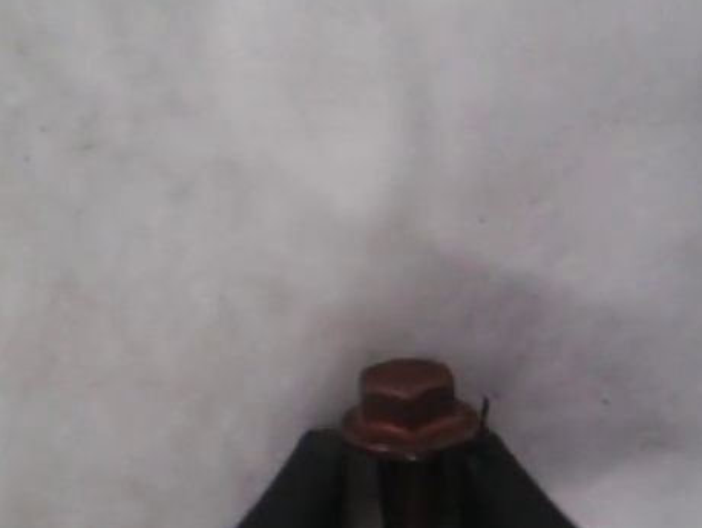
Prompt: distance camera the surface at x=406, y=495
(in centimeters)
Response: Looks like 11.0 cm.

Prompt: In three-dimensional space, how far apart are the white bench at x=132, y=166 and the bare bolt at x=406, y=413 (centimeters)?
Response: I'd say 5.7 cm.

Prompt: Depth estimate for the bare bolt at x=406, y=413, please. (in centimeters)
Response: 11.1 cm from the camera.

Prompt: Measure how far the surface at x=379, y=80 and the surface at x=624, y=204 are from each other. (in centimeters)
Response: I get 4.6 cm.

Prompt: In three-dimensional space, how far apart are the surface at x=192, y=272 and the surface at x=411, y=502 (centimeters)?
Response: About 5.0 cm.

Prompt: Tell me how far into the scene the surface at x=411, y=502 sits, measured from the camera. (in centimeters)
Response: Estimated at 11.1 cm.

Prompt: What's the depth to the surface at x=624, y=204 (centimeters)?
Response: Approximately 12.5 cm.

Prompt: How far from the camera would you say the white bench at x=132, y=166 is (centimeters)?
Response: It's about 12.2 cm away.

